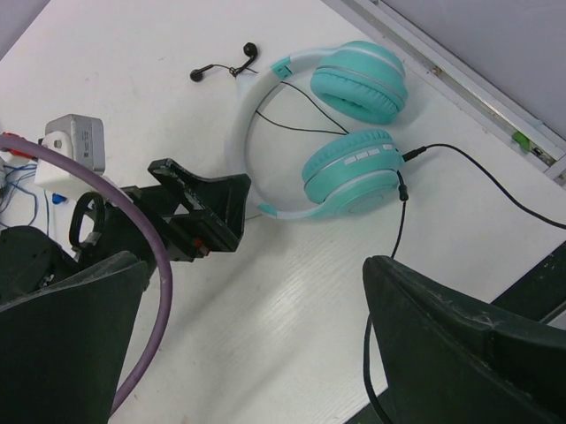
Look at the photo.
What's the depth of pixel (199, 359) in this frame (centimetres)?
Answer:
41 cm
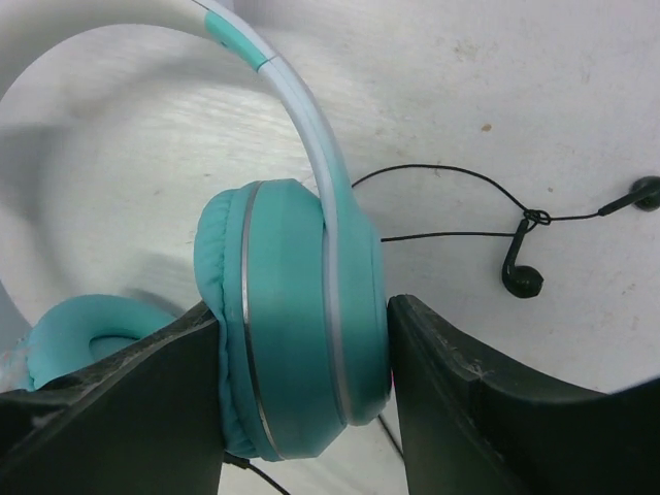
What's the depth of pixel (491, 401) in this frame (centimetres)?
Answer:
6 cm
